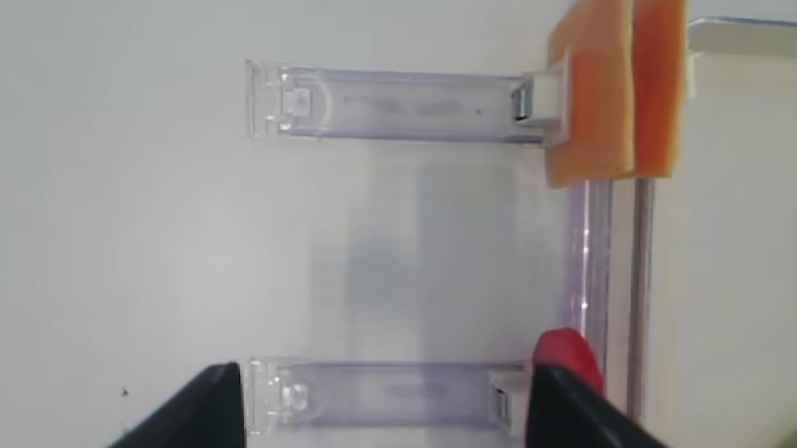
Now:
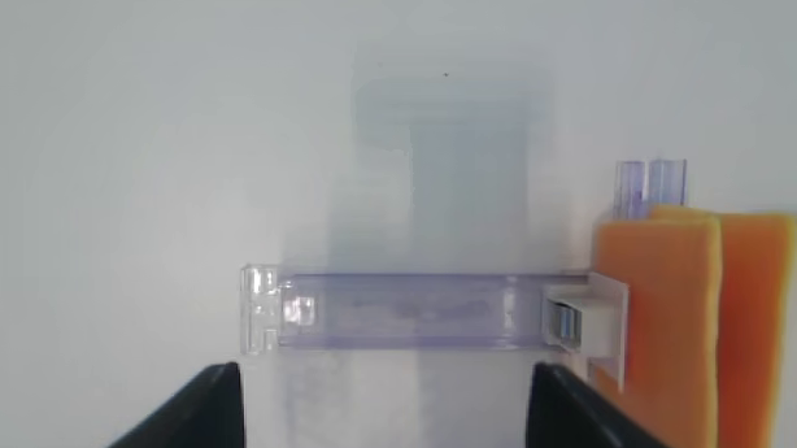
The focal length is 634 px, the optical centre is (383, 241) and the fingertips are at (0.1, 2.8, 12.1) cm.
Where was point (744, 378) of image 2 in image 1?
[656, 92]
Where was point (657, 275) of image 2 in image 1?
[589, 30]
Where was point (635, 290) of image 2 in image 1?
[574, 53]
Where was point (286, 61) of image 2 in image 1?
out of view
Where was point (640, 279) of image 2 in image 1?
[578, 41]
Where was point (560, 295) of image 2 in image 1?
[519, 84]
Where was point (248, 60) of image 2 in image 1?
out of view
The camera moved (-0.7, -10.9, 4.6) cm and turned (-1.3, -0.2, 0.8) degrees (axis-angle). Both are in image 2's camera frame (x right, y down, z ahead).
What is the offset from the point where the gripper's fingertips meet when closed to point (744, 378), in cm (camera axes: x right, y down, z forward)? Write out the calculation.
Same point in image 1: (656, 92)
Lens distortion: small
With the camera's turn undone = (656, 92) rotated by (1.3, 0.2, -0.8) degrees = (658, 73)
Parallax in y = 73 - 378 = -305 px
Pixels from centre = 73 - 241 = -168 px
Depth = (focal length · move down - pixels from centre · move ahead) / parallax = (634 · (-10.9) - (-168) · 4.6) / (-305) = (-6910.6 - (-772.8)) / (-305) = -6137.8 / (-305) = 20.1 cm
Right of the camera ≈ 11.3 cm
Down from the camera ≈ 4.3 cm
Offset = (right, down, depth) - fingertips = (11.3, 4.3, 20.1) - (0.1, 2.8, 12.1) = (11.2, 1.5, 8.0) cm
Between the fingers? no
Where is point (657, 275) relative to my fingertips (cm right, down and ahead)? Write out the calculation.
Same point in image 1: (589, 30)
Lens distortion: small
With the camera's turn undone = (589, 30) rotated by (1.3, 0.2, -0.8) degrees = (590, 11)
Parallax in y = 11 - 275 = -264 px
Pixels from centre = 11 - 241 = -230 px
Depth = (focal length · move down - pixels from centre · move ahead) / parallax = (634 · (-10.9) - (-230) · 4.6) / (-264) = (-6910.6 - (-1058)) / (-264) = -5852.6 / (-264) = 22.2 cm
Right of the camera = (x - centre x) · depth / focal length = (657 - 383) · 22.2 / 634 = 9.6 cm
Down from the camera = (y - centre y) · depth / focal length = (275 - 241) · 22.2 / 634 = 1.2 cm
Offset = (right, down, depth) - fingertips = (9.6, 1.2, 22.2) - (0.1, 2.8, 12.1) = (9.5, -1.6, 10.1) cm
Between the fingers? no
